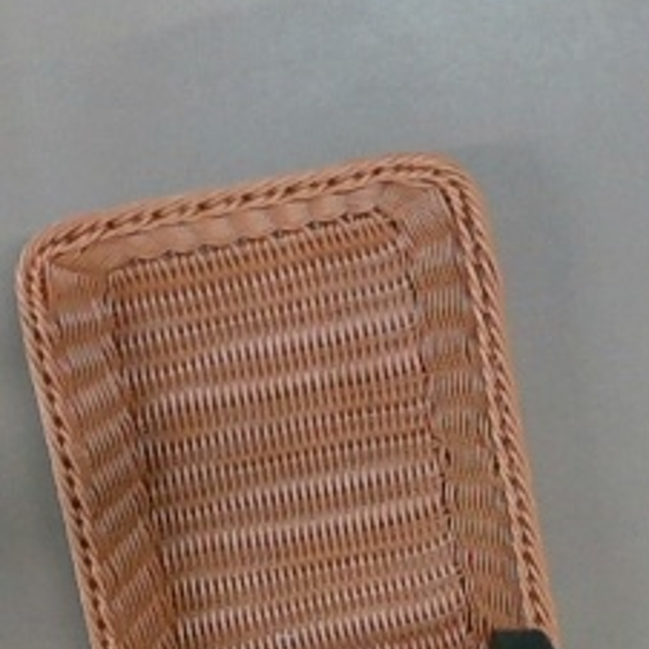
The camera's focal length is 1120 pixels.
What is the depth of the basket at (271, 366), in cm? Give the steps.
True size ~ 24.0 cm
Edge pixels: (71, 536), (523, 451)
Apparent size = sqrt((523 - 71)**2 + (536 - 451)**2) = 460 px
Depth = focal length * true size / apparent size = 1120 * 24.0 / 460 = 58.4 cm
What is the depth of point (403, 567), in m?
0.638
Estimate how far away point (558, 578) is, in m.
0.640
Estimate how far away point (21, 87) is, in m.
0.619
